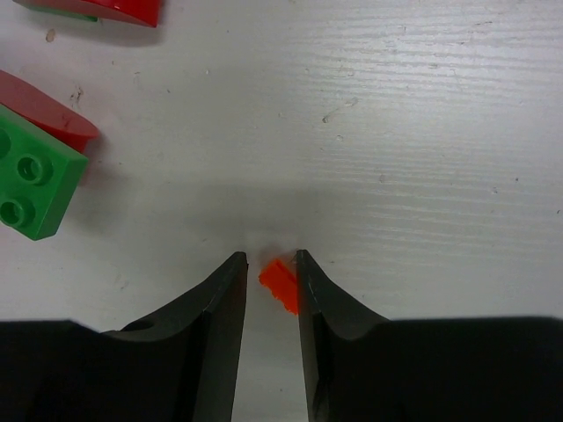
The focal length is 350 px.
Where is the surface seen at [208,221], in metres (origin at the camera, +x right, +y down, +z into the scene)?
(-0.033, 0.003, 0.155)

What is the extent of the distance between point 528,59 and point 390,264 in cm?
9.4

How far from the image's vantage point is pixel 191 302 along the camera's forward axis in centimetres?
9.1

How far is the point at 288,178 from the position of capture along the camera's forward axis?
147mm

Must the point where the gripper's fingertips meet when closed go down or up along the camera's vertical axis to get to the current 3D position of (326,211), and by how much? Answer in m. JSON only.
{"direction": "up", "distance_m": 0.020}

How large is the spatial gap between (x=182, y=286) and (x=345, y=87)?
113 mm

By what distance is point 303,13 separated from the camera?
0.442 feet

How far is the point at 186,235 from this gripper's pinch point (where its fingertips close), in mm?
41

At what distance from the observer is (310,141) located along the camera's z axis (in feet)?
0.470

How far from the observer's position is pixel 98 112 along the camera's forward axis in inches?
5.98

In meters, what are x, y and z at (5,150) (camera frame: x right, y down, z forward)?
(-0.088, -0.020, 0.108)

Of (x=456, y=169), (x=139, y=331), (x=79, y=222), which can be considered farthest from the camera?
(x=79, y=222)

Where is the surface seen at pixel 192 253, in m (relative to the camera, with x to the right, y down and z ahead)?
(-0.041, 0.018, 0.159)

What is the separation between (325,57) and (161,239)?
106 mm

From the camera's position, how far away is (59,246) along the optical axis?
0.166 m

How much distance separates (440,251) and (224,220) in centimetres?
9.3

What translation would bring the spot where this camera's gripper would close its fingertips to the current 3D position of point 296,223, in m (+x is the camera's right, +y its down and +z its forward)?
(0.011, -0.015, 0.001)

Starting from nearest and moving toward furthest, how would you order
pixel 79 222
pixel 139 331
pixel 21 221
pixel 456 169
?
1. pixel 139 331
2. pixel 21 221
3. pixel 456 169
4. pixel 79 222

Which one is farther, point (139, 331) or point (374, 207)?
point (374, 207)

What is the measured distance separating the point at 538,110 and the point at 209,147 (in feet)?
0.428

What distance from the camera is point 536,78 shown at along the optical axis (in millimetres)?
129

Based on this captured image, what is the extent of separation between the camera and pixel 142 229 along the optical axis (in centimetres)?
15.9

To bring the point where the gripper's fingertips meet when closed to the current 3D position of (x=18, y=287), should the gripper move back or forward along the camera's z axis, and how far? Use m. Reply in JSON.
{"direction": "forward", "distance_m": 0.024}

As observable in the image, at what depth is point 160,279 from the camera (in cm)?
16.3

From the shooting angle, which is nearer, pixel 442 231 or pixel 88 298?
pixel 442 231

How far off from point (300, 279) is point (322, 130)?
0.061 meters

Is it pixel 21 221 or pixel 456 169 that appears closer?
pixel 21 221
